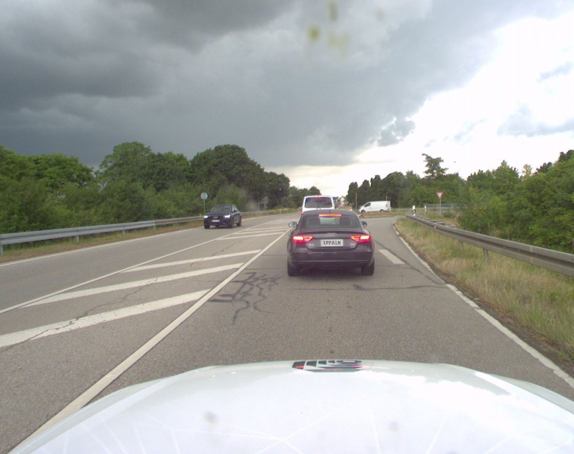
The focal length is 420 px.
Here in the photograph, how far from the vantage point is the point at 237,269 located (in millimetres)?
10076

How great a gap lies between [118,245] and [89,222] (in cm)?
497

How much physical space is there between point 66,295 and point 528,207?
27487mm

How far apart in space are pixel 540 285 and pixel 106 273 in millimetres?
8824

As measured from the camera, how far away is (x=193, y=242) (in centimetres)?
1783

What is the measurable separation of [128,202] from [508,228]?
82.8ft

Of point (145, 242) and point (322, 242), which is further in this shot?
point (145, 242)

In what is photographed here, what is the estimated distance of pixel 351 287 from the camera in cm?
790

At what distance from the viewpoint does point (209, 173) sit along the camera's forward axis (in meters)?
74.0

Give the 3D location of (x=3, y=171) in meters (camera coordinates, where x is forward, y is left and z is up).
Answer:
(44.04, 27.70, 5.55)

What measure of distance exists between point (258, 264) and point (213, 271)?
1.43 metres

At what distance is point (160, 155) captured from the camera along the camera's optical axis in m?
65.9

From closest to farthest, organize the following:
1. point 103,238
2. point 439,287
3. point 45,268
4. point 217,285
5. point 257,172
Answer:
1. point 439,287
2. point 217,285
3. point 45,268
4. point 103,238
5. point 257,172

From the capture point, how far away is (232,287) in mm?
8030

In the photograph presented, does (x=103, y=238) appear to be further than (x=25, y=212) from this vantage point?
Yes

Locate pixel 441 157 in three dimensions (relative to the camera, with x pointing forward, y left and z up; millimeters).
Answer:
(73498, -27838, 12272)

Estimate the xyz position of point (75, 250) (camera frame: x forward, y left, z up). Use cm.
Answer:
(1578, 739, -78)

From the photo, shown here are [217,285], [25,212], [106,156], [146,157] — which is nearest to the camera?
[217,285]

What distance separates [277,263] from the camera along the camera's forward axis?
1101cm

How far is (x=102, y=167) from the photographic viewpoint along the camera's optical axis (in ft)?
255

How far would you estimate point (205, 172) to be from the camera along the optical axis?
73.8 m

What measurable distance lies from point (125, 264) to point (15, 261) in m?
3.70

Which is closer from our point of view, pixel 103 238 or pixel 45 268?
pixel 45 268
